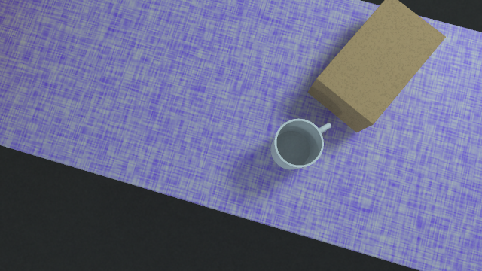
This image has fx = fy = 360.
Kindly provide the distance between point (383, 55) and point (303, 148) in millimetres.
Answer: Around 236 mm
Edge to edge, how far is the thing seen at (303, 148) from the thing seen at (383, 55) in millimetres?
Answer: Around 42 mm
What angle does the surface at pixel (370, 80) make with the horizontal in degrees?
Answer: Around 0 degrees
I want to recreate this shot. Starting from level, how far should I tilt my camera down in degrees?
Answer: Around 82 degrees
